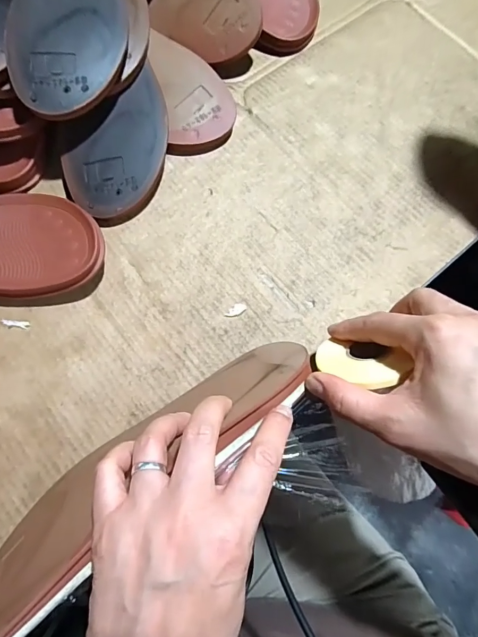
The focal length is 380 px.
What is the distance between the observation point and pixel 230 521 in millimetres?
180

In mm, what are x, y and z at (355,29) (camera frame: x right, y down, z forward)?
(126, -321, 424)

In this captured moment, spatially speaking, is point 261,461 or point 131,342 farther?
point 131,342

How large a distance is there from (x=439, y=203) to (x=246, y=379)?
260 mm

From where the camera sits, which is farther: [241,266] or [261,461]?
[241,266]

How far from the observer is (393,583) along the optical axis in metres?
0.395

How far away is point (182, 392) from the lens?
0.306 meters

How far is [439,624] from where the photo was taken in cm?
41.3

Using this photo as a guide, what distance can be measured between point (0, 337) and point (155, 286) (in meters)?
0.138

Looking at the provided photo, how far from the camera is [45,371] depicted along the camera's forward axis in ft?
0.989

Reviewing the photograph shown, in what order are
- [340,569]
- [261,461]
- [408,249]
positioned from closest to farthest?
[261,461] < [408,249] < [340,569]

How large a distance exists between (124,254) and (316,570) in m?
0.362

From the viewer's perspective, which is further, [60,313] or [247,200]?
[247,200]

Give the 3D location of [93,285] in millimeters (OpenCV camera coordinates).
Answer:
(-130, -30, 327)

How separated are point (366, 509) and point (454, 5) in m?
1.008

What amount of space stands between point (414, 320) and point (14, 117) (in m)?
0.377

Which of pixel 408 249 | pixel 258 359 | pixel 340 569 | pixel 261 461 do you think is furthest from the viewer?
pixel 340 569

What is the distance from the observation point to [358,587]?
0.387 meters

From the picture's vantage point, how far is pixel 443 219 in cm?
36.6

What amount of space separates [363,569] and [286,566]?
7.6cm

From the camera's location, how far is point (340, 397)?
0.228m

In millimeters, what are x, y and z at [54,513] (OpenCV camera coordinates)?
(-114, 119, 227)

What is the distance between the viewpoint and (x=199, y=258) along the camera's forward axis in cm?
34.1
